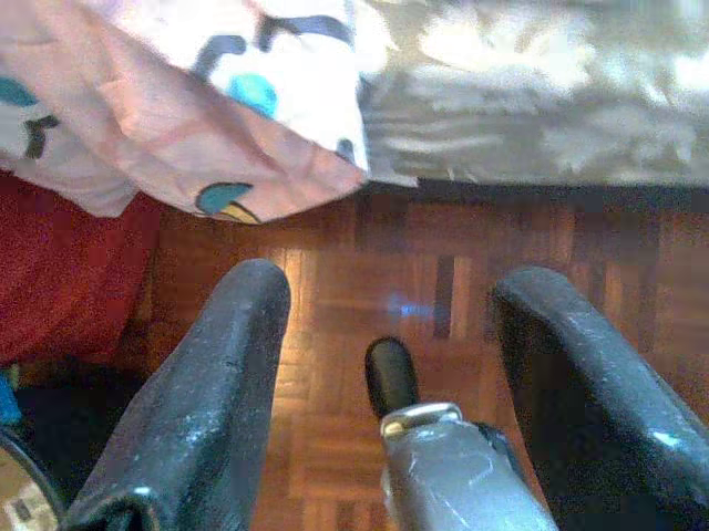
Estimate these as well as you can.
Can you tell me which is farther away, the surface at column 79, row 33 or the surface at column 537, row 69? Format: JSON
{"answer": "surface at column 537, row 69"}

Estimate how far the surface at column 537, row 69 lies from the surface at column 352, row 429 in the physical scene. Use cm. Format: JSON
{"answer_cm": 56.9}

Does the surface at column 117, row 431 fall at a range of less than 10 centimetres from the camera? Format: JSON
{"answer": true}

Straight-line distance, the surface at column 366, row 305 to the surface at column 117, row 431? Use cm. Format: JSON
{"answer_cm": 61.9}

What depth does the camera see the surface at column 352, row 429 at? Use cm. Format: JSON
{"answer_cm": 67.7}

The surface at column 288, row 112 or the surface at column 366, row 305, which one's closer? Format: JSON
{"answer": "surface at column 288, row 112"}

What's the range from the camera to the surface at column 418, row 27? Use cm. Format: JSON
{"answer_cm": 24.4}

